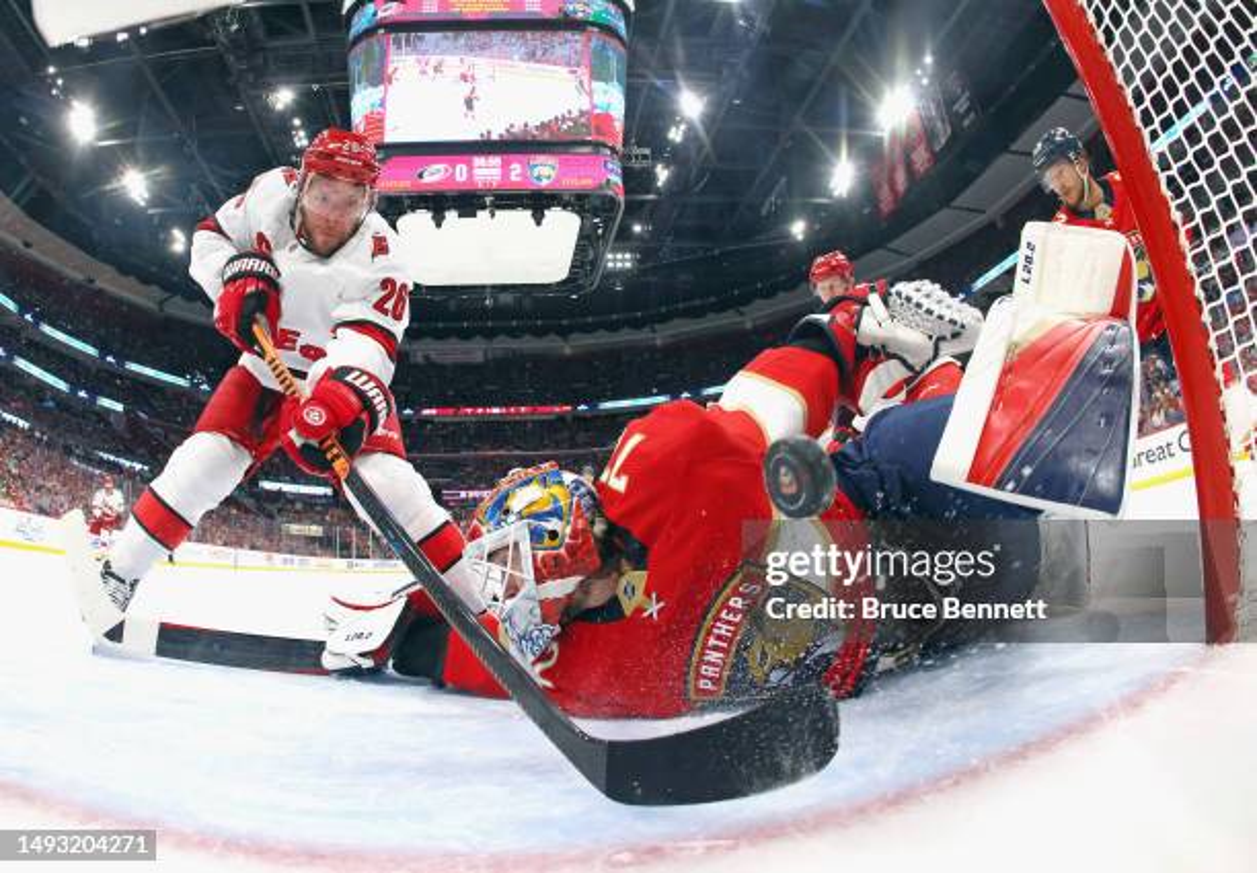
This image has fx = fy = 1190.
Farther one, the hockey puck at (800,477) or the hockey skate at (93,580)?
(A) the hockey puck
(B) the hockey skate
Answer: (B)
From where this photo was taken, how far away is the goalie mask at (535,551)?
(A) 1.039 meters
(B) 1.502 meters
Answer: (B)
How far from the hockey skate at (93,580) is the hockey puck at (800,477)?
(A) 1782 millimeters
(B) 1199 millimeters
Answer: (A)
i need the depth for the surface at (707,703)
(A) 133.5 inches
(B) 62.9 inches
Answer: (B)
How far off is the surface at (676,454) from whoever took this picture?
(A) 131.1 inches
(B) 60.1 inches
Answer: (B)
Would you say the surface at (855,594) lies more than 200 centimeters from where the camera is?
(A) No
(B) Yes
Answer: (A)
